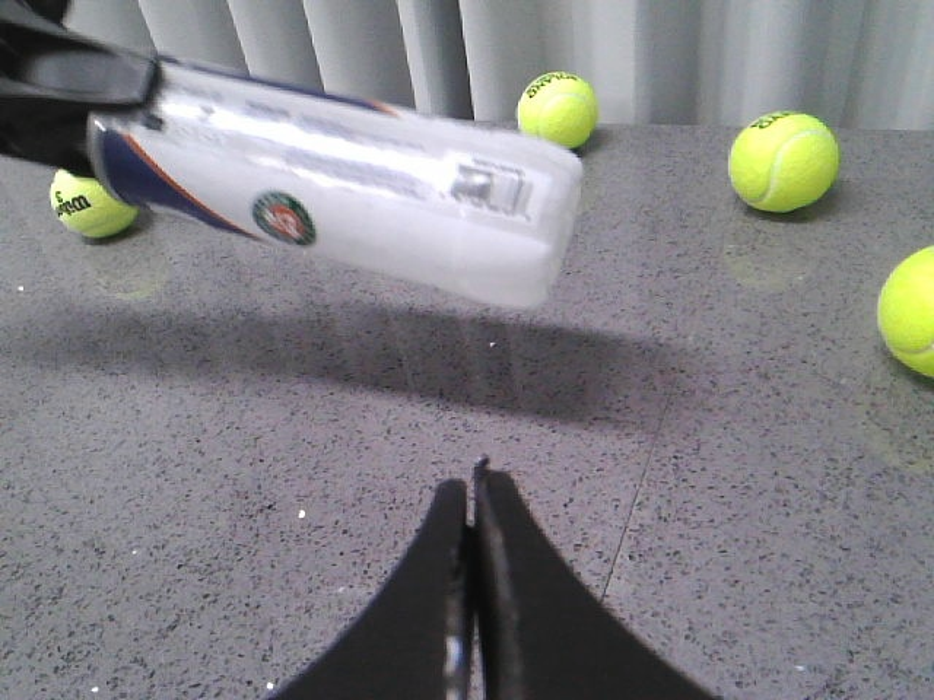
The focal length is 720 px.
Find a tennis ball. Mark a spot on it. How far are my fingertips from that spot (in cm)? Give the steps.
Where the fingertips would meet: at (480, 530), depth ≈ 11.7 cm
Tennis ball: at (785, 153), depth ≈ 45.8 cm
Ahead = object depth − fingertip depth = 45.8 − 11.7 = 34.1 cm
Right of the fingertips ≈ 20.2 cm
Down from the fingertips ≈ -14.5 cm
Total distance = √(ahead² + right² + down²) = √(34.1² + 20.2² + (-14.5)²) = 42.2 cm
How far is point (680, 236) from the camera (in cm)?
49.1
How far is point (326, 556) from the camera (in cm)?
32.0
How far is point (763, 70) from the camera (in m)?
0.604
